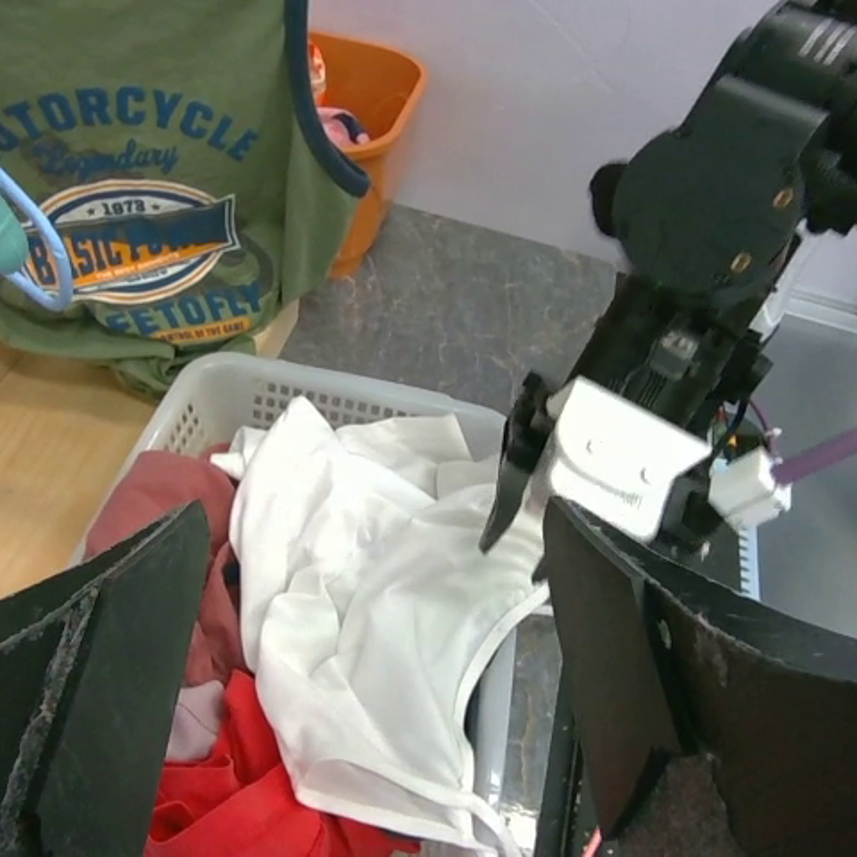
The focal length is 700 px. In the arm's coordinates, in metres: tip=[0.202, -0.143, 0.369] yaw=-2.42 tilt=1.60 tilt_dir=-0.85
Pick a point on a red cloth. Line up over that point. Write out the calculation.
Red cloth: at (225, 804)
Where the gripper would land: (342, 809)
Gap right in the picture ≈ -0.052 m
Gap up in the picture ≈ -0.006 m
Picture right, in the arm's axes = (cos(yaw), sin(yaw)) = (cos(-2.42), sin(-2.42)) = (-0.751, -0.661)
Picture up, in the arm's axes = (-sin(yaw), cos(yaw)) = (0.661, -0.751)
Move = gap right * picture right + gap up * picture up = -0.052 * (-0.751, -0.661) + (-0.006) * (0.661, -0.751) = (0.035, 0.039) m
New position = tip + move = (0.202, -0.143) + (0.035, 0.039) = (0.237, -0.104) m
Length of the move = sqrt(0.035^2 + 0.039^2) = 0.052 m
Lined up before moving (within 0.02 m)? 0.052 >= 0.02, so no
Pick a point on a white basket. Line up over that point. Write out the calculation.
White basket: at (222, 393)
Where the gripper would land: (342, 809)
Gap right in the picture ≈ -0.103 m
Gap up in the picture ≈ 0.299 m
Picture right, in the arm's axes = (cos(yaw), sin(yaw)) = (cos(-2.42), sin(-2.42)) = (-0.751, -0.661)
Picture up, in the arm's axes = (-sin(yaw), cos(yaw)) = (0.661, -0.751)
Move = gap right * picture right + gap up * picture up = -0.103 * (-0.751, -0.661) + 0.299 * (0.661, -0.751) = (0.275, -0.156) m
New position = tip + move = (0.202, -0.143) + (0.275, -0.156) = (0.477, -0.299) m
Length of the move = sqrt(0.275^2 + (-0.156)^2) = 0.316 m
Lined up before moving (within 0.02 m)? 0.316 >= 0.02, so no
